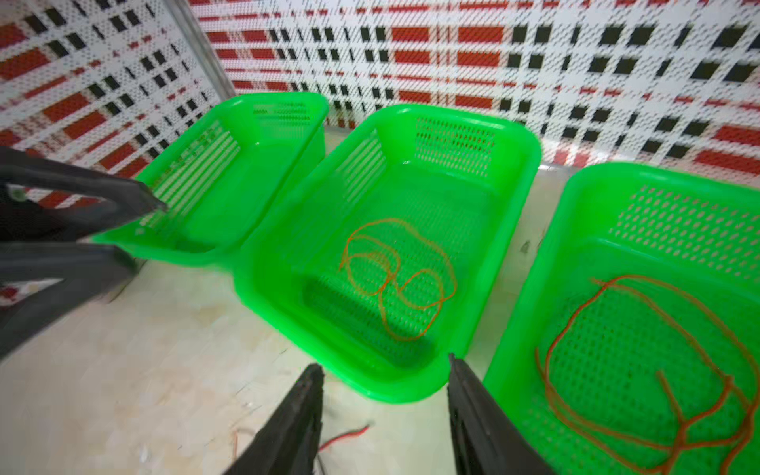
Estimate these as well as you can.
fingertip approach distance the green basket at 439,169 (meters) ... 0.407
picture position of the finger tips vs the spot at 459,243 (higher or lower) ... lower
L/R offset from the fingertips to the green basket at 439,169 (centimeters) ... right 9.7
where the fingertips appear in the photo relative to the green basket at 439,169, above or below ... below
